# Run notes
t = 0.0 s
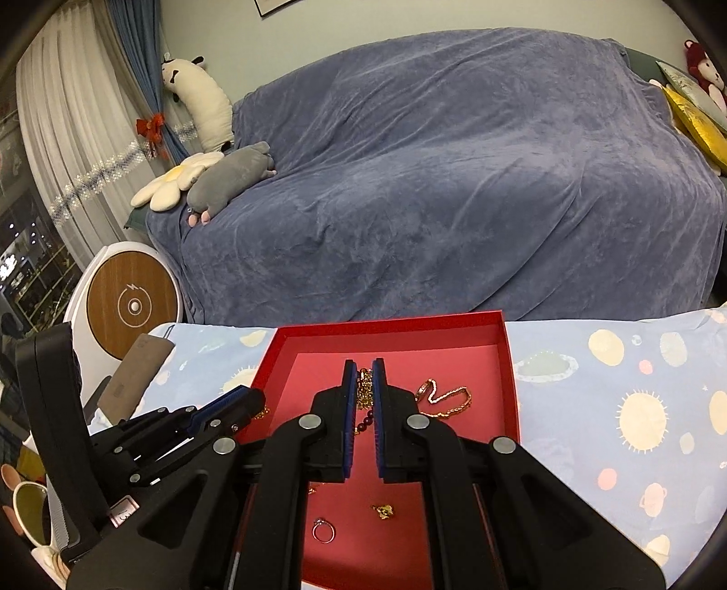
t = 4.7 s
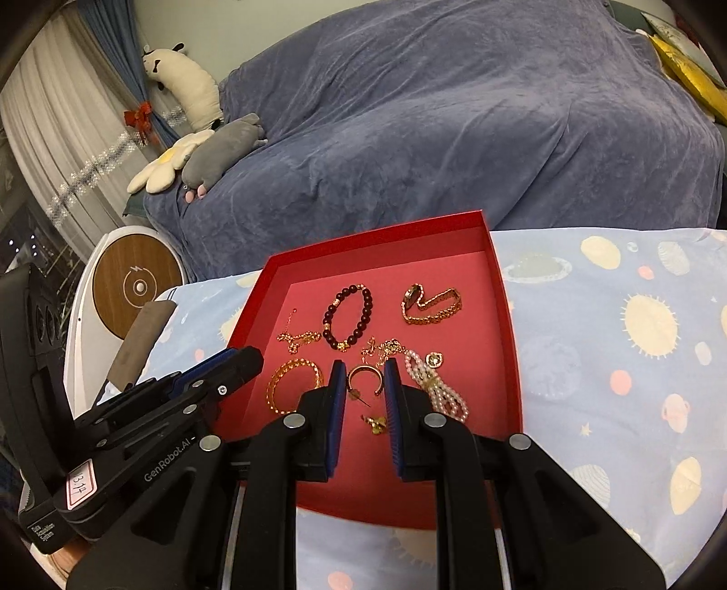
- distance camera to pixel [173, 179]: 0.951m
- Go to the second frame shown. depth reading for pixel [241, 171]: 0.885m
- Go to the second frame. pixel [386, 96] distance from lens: 0.794m
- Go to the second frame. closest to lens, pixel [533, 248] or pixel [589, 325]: Pixel [589, 325]
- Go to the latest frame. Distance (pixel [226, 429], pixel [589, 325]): 0.330m
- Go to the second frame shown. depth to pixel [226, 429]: 0.217m
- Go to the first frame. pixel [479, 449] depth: 0.068m
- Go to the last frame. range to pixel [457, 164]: 0.584m
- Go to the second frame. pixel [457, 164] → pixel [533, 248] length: 0.436m
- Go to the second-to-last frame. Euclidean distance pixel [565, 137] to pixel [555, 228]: 0.376m
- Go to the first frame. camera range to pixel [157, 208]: 0.927m
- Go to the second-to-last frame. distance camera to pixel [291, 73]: 1.038m
